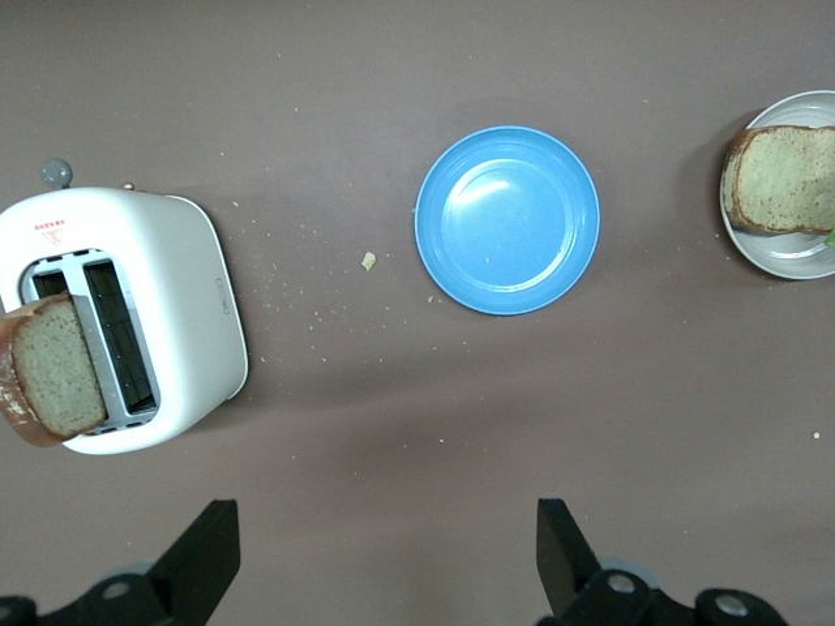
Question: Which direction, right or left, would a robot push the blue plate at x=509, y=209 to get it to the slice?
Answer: left

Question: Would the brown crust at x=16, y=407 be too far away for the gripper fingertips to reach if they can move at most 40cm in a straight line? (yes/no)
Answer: no

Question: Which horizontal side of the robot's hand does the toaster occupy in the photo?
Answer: left

